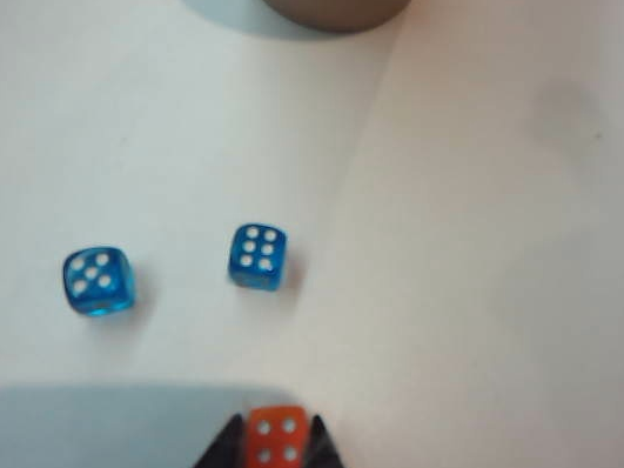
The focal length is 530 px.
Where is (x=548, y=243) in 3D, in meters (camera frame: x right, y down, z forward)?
(0.060, 0.003, 0.135)

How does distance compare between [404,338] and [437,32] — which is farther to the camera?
[437,32]

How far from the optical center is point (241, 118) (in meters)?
0.142

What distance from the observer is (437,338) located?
0.405 ft

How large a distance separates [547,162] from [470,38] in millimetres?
45

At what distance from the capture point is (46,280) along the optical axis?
12.3 cm

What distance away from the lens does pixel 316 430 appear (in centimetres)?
9.6

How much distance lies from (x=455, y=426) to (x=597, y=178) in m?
0.078

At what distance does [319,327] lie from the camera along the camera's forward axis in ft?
0.403

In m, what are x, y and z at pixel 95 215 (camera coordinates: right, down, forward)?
(-0.052, -0.004, 0.129)

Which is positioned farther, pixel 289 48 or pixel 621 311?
pixel 289 48

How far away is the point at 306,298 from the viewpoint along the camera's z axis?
0.125 meters

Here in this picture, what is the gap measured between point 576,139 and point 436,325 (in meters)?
0.069

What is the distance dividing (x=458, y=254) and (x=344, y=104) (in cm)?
5.1

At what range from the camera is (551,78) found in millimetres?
155

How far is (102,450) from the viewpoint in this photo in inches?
4.36

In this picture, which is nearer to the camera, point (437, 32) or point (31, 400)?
point (31, 400)
